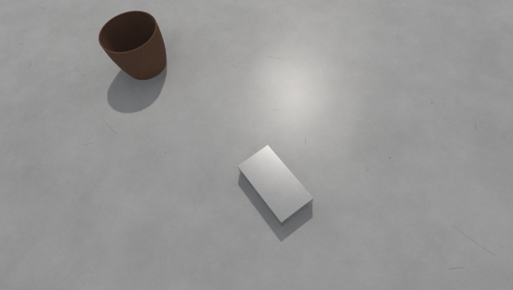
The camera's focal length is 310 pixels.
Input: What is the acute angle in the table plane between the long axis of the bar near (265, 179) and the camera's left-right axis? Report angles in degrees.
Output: 54
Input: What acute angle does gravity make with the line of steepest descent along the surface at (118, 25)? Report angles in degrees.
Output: 2
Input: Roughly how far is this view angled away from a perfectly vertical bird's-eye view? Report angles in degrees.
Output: 28
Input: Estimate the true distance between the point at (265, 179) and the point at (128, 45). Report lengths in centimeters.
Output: 23.0
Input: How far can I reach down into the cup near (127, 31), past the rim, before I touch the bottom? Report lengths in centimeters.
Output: 4.7
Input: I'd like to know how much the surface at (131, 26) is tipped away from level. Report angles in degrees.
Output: 85
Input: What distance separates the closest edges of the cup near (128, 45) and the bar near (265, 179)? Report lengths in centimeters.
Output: 15.0
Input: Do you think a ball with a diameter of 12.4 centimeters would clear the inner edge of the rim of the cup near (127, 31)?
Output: Nope.
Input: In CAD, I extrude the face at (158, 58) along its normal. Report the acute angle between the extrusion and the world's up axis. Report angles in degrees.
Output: 81
